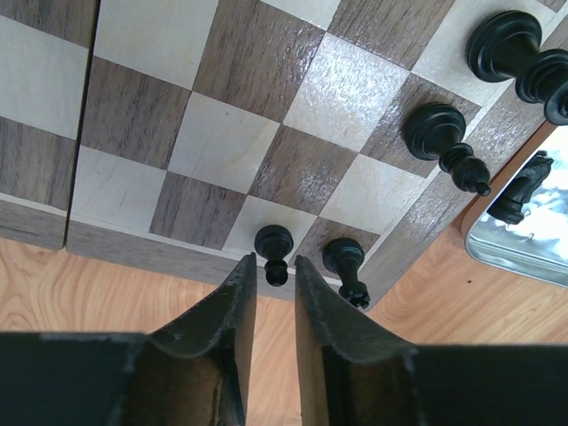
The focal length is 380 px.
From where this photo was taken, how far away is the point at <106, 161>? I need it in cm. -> approx. 12.8 cm
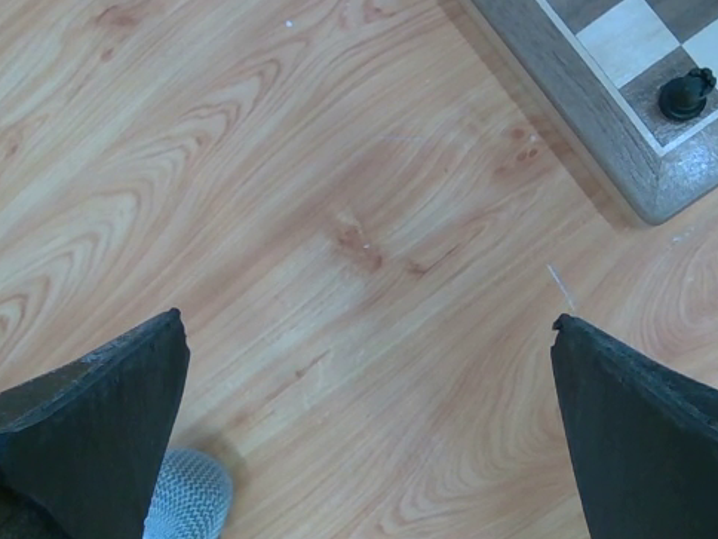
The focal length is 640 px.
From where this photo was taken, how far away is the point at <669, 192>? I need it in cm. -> approx. 25.5 cm
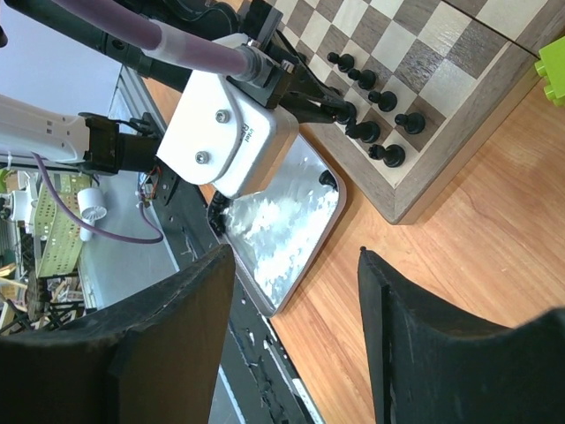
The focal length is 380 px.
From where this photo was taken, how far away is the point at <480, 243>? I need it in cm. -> approx. 25.6 cm
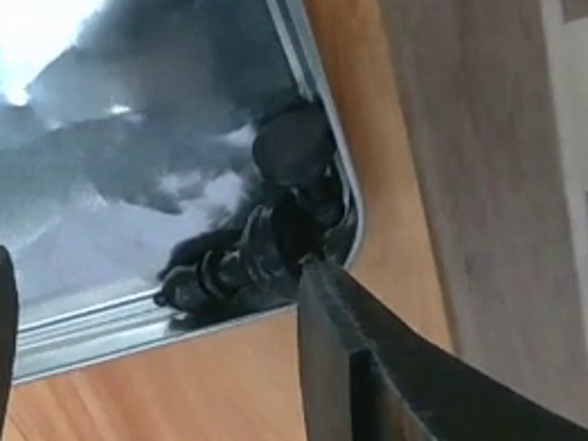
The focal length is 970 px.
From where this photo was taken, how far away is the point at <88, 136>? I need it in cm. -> approx. 18.6 cm
